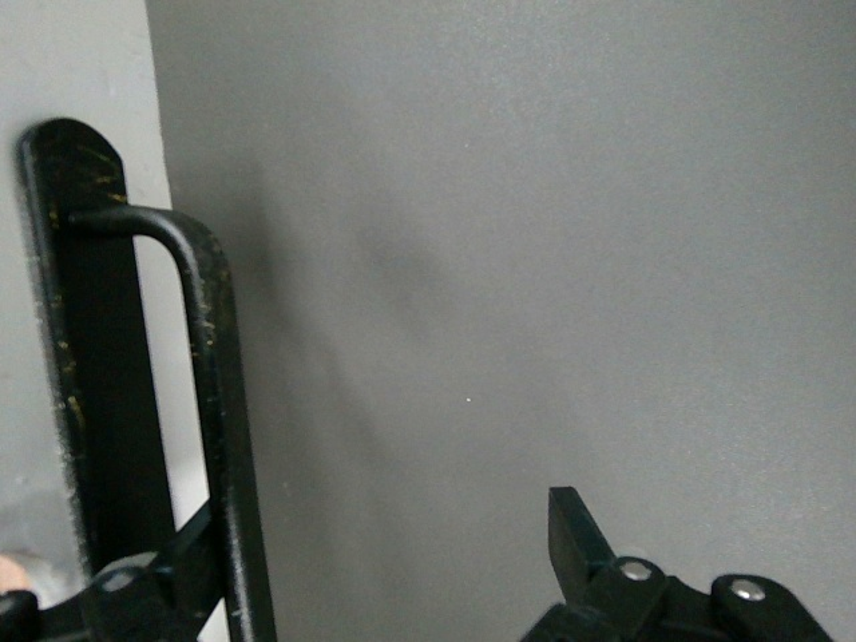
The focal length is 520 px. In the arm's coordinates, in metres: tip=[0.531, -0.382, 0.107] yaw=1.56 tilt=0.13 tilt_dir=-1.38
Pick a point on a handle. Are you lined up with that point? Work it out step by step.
Handle: at (216, 403)
Where the gripper would land: (441, 417)
Error right in the image: about -0.036 m
Error up in the image: about 0.049 m
Image right, in the arm's axes = (cos(yaw), sin(yaw)) = (cos(1.56), sin(1.56)) = (0.011, 1.000)
Image up, in the arm's axes = (-sin(yaw), cos(yaw)) = (-1.000, 0.011)
Move = error right * image right + error up * image up = -0.036 * (0.011, 1.000) + 0.049 * (-1.000, 0.011) = (-0.049, -0.035) m
New position = tip + move = (0.531, -0.382) + (-0.049, -0.035) = (0.482, -0.417) m
Length of the move = sqrt((-0.049)^2 + (-0.035)^2) = 0.060 m
Lined up (within 0.02 m)? 0.060 >= 0.02, so no
